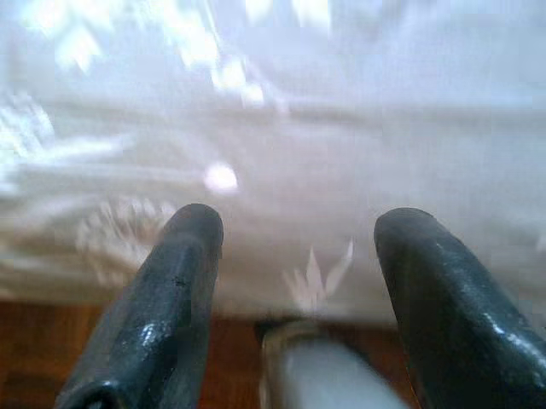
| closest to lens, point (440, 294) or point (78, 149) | point (440, 294) |
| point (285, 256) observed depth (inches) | 9 |
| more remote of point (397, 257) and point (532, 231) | point (532, 231) |
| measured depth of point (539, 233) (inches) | 9 |
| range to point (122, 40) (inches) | 9 |
